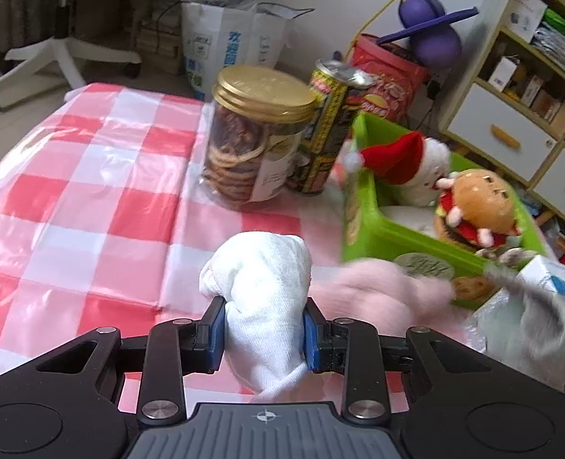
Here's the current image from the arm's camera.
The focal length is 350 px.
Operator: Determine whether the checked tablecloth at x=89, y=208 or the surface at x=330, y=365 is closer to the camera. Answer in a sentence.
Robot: When the checked tablecloth at x=89, y=208 and the surface at x=330, y=365 are compared by distance to the camera, the closer is the surface at x=330, y=365.
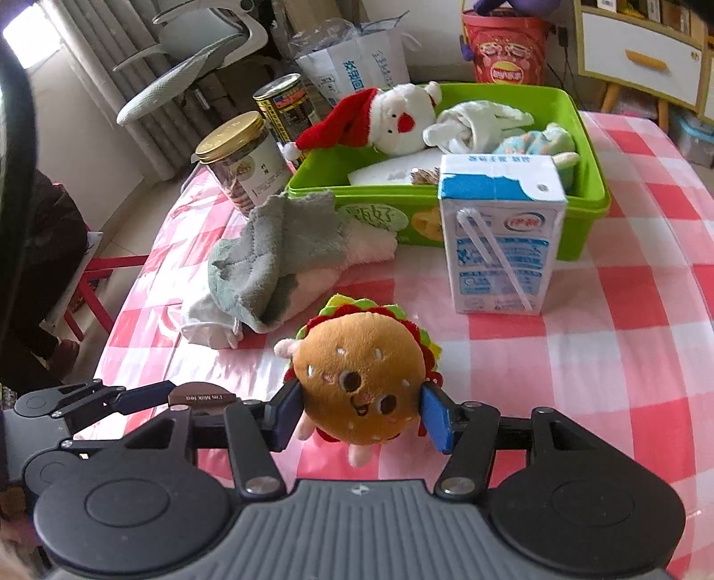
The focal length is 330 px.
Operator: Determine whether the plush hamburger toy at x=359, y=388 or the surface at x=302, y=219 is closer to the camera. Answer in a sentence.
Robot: When the plush hamburger toy at x=359, y=388 and the surface at x=302, y=219 are compared by distance to the camera, the closer is the plush hamburger toy at x=359, y=388.
